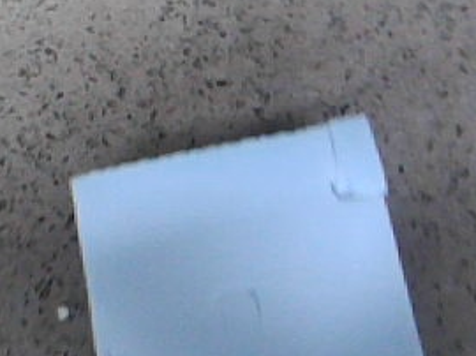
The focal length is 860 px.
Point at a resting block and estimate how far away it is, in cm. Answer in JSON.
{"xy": [260, 355], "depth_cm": 16.1}
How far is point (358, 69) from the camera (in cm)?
23.4
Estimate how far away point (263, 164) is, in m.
0.169
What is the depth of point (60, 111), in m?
0.231
